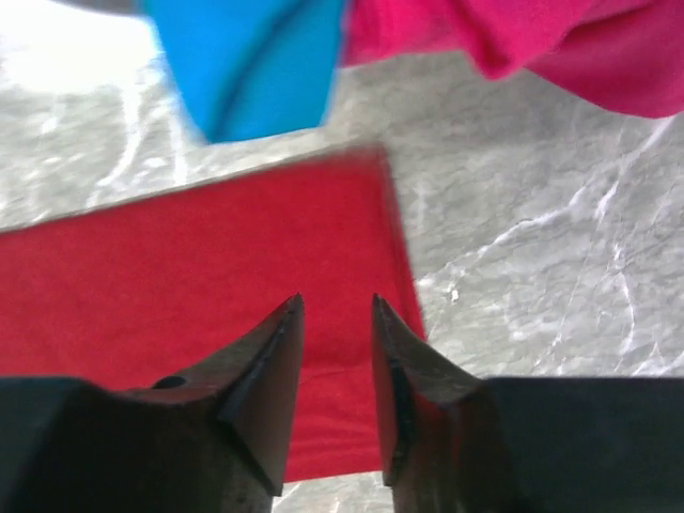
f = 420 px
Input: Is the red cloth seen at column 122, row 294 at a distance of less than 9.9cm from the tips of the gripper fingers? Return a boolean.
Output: false
